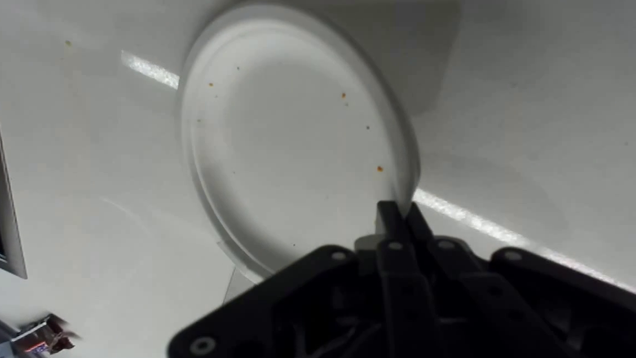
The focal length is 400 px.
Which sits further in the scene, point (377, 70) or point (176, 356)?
point (377, 70)

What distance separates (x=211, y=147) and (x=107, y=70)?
0.241 ft

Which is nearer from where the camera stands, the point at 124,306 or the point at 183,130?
the point at 183,130

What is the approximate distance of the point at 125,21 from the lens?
209 mm

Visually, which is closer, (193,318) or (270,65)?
(270,65)

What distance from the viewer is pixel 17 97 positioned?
259 mm

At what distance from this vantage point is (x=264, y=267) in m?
0.236

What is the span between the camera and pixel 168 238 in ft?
0.966

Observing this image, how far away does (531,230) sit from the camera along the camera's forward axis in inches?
8.18

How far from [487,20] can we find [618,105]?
0.215 feet

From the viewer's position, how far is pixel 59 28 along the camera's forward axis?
0.222 metres

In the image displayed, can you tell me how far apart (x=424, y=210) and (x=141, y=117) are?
17.1 centimetres

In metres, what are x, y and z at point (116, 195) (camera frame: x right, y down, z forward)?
(-0.141, 0.012, 0.285)

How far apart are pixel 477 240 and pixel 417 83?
95 mm

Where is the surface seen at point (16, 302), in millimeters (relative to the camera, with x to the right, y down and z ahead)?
(-305, 125, 410)

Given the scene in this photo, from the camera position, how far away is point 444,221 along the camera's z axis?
220 millimetres

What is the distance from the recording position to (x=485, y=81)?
0.578 ft
